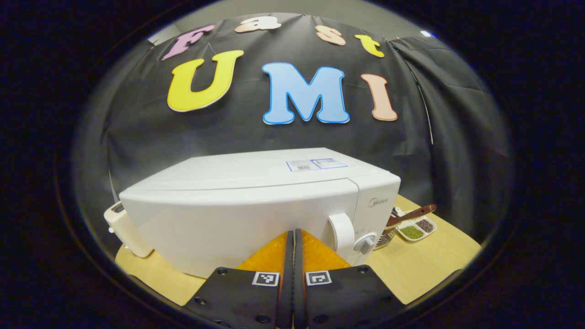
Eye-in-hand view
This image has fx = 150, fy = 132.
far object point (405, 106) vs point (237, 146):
Point (405, 106).
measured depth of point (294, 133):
55.0 cm.
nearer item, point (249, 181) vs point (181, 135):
Point (249, 181).
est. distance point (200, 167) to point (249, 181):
14.1 cm.
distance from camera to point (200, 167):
23.7 cm.
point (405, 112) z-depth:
62.1 cm.
